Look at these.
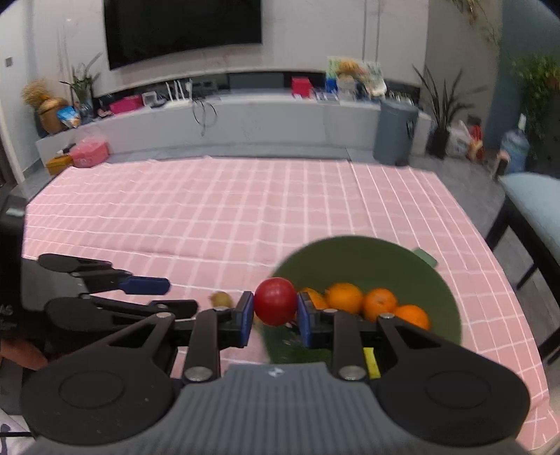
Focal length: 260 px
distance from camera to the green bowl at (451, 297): 22 cm
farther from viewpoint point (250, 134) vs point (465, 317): point (250, 134)
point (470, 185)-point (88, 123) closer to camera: point (470, 185)
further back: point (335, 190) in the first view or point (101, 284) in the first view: point (335, 190) in the first view
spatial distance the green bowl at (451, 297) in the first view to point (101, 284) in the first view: 33 cm
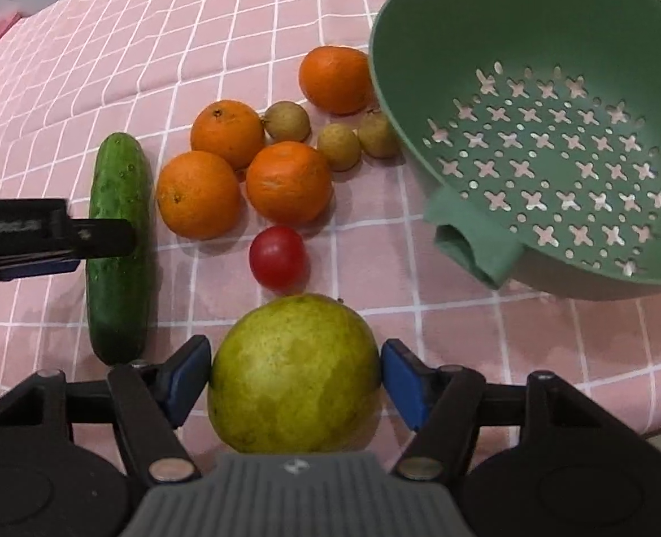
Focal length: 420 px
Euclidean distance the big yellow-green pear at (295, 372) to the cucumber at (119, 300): 12 cm
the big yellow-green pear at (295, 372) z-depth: 12 cm
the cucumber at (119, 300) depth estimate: 19 cm
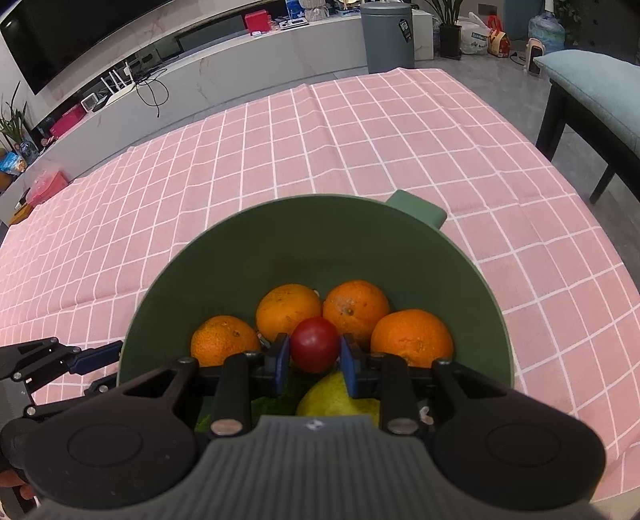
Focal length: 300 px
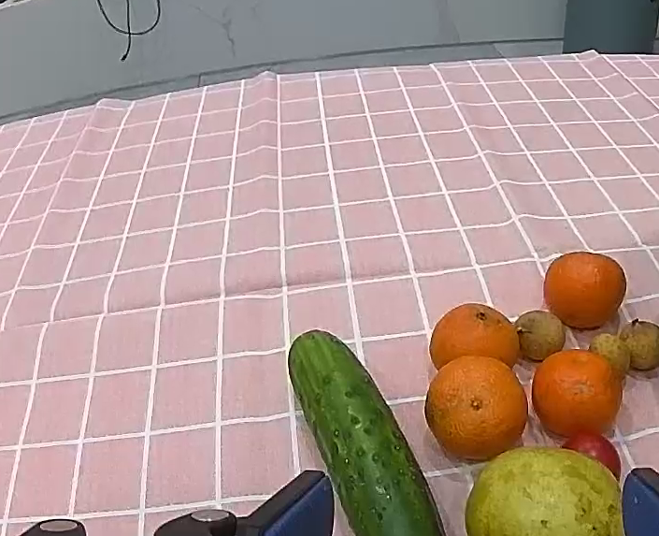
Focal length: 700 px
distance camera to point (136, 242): 48 cm
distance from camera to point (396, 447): 28 cm
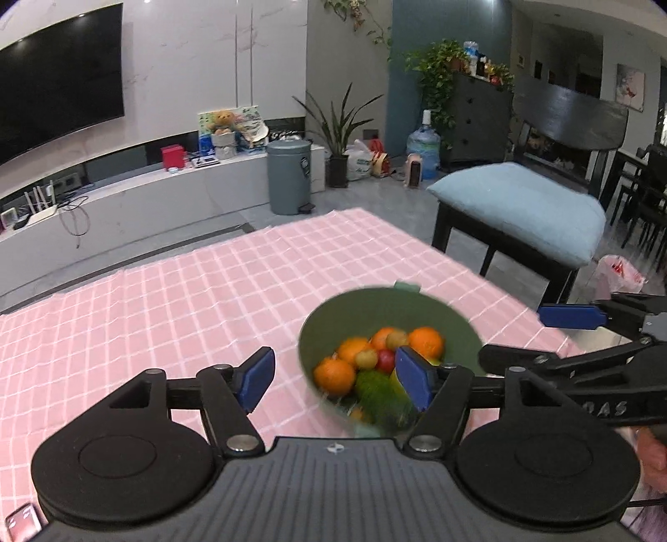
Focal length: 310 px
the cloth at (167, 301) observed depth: 46 cm
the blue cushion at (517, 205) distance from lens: 60 cm
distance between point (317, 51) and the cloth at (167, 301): 205 cm
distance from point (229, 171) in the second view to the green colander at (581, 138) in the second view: 21 cm
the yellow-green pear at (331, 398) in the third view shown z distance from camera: 13 cm
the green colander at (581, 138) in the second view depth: 21 cm
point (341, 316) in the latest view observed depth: 37 cm
